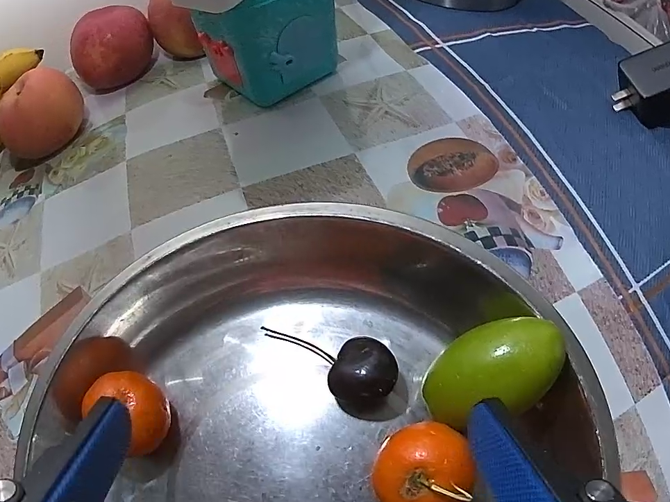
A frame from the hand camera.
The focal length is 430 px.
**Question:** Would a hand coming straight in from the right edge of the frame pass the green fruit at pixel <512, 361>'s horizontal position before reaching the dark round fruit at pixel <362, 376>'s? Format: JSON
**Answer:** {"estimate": "yes"}

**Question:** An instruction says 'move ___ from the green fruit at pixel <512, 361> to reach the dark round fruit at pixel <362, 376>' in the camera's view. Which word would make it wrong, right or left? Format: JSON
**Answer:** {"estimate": "right"}

